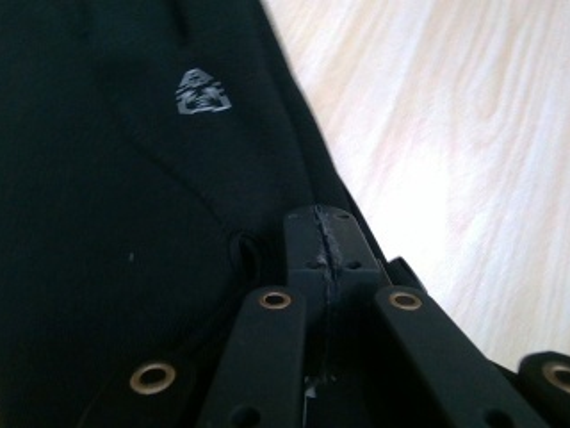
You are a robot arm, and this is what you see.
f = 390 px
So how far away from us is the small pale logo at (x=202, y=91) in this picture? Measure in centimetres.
11.9 cm
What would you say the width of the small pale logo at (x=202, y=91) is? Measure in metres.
0.015 m
